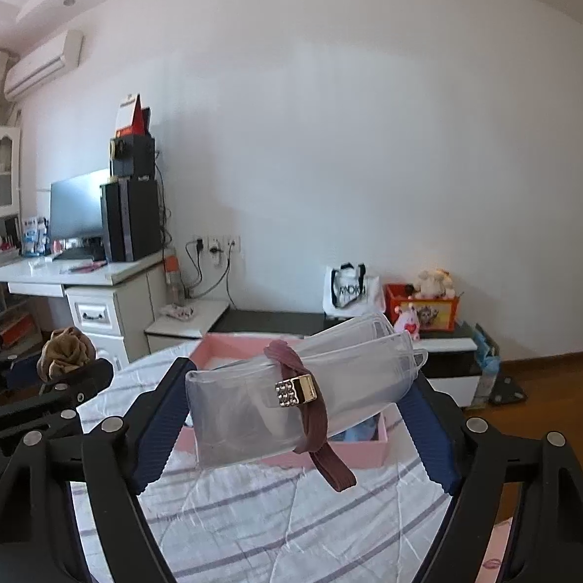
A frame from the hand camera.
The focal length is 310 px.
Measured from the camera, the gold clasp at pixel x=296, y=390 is 0.093 m away.
